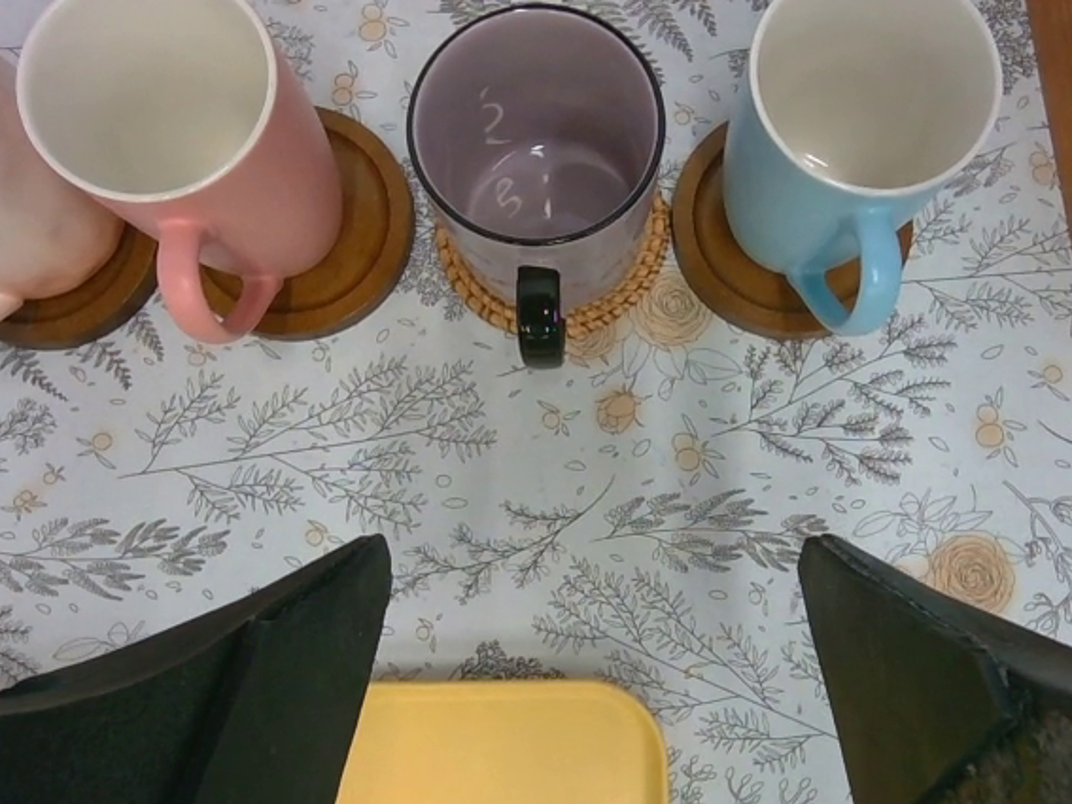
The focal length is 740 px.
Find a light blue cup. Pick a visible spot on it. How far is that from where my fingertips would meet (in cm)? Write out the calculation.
Where the fingertips would meet: pixel (595, 555), depth ≈ 14.9 cm
Light blue cup: pixel (870, 95), depth ≈ 28.3 cm
Forward = object depth - fingertip depth = 28.3 - 14.9 = 13.4 cm
Right of the fingertips ≈ 10.6 cm
Down from the fingertips ≈ -16.0 cm
Straight-line distance = √(forward² + right² + down²) = √(13.4² + 10.6² + (-16.0)²) = 23.4 cm
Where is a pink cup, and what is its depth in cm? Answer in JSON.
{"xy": [165, 104], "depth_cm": 28.1}
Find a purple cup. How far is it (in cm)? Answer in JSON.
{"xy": [536, 118], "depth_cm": 30.9}
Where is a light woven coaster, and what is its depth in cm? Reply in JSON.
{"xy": [484, 303], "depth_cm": 33.4}
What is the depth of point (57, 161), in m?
0.229
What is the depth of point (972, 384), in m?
0.338
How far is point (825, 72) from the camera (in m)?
0.279
